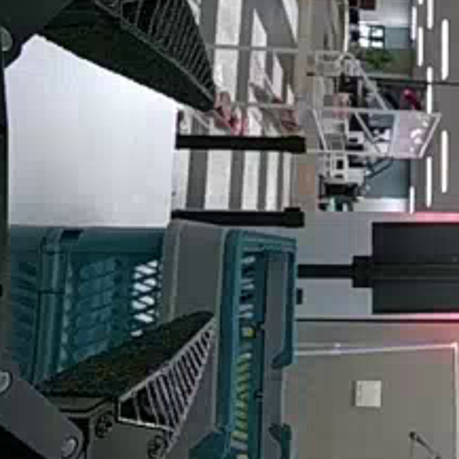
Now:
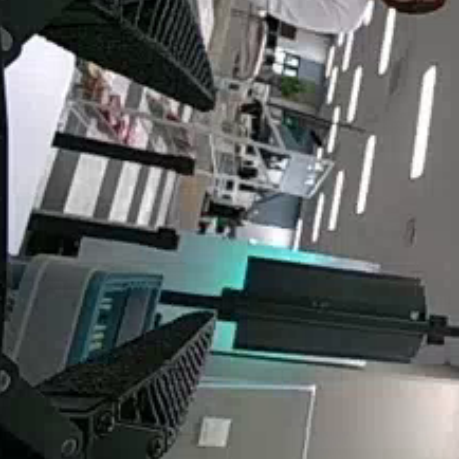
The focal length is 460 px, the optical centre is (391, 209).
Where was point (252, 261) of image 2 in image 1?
[376, 226]
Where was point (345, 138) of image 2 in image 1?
[443, 95]
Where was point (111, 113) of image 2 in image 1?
[223, 109]
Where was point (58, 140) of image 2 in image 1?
[182, 142]
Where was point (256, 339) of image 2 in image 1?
[394, 302]
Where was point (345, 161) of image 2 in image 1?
[447, 120]
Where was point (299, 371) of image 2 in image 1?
[438, 330]
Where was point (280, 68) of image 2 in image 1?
[366, 42]
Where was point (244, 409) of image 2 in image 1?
[390, 371]
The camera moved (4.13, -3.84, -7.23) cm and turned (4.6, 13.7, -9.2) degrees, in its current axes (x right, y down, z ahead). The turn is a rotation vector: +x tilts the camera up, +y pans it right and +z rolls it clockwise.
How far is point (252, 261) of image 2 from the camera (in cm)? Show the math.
Same point in image 1: (376, 226)
Lens distortion: small
Corrected for the turn = (376, 226) rotated by (-4.6, -13.7, 9.2) degrees = (257, 253)
Shift in y = 253 - 261 = -8 px, too small to triangulate
Depth ~ 172.8 cm
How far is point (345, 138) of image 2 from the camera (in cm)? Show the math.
Same point in image 1: (443, 95)
Lens distortion: small
Corrected for the turn = (443, 95) rotated by (-4.6, -13.7, 9.2) degrees = (347, 135)
Shift in y = 135 - 138 = -3 px, too small to triangulate
Depth ~ 796.7 cm
